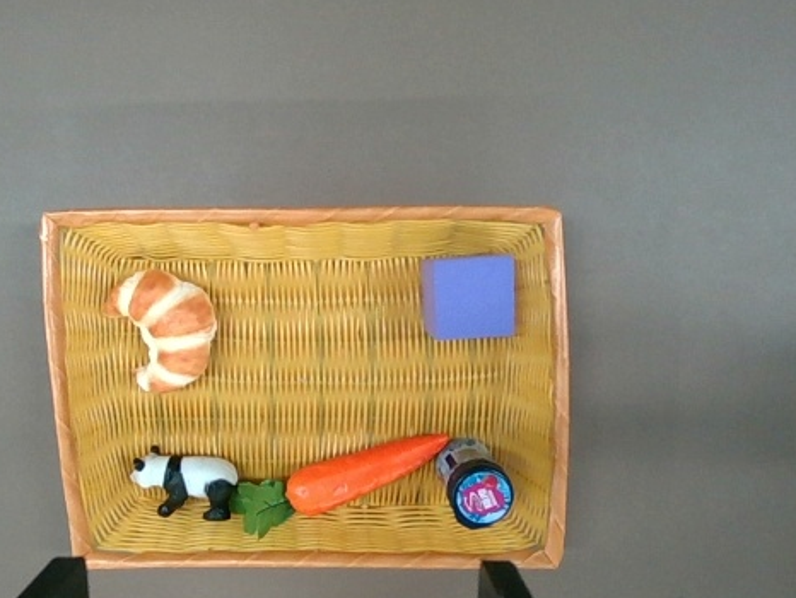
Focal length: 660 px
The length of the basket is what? about 40 centimetres
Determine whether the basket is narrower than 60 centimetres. yep
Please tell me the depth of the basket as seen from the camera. about 57 centimetres
